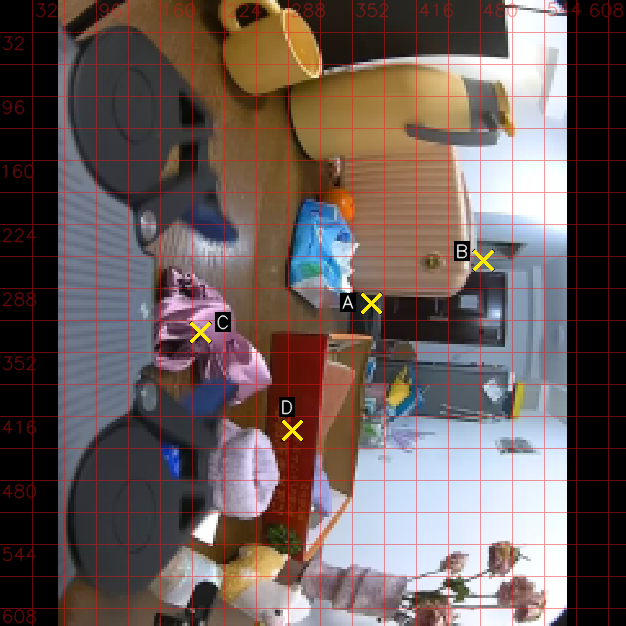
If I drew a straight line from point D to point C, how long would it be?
19.5 cm

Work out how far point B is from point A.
331.5 cm

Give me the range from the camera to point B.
364.4 cm

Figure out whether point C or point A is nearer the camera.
point C

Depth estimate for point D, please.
31.9 cm

